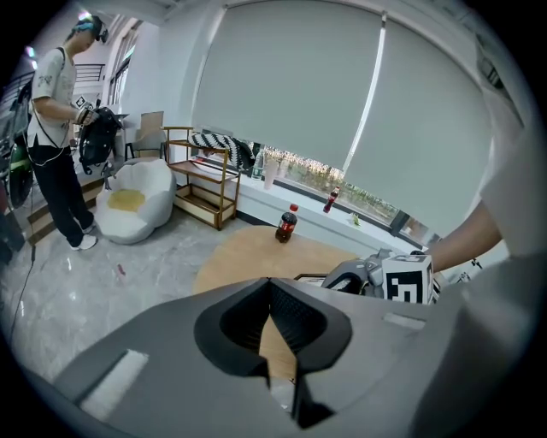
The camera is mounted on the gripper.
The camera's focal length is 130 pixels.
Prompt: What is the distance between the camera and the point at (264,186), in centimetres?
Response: 118.6

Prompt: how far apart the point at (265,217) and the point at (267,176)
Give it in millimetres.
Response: 393

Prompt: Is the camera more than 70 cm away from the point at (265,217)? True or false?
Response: true

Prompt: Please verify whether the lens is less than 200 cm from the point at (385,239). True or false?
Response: true

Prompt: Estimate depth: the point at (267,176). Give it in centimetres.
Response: 113.0

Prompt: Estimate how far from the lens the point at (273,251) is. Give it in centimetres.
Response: 46.6

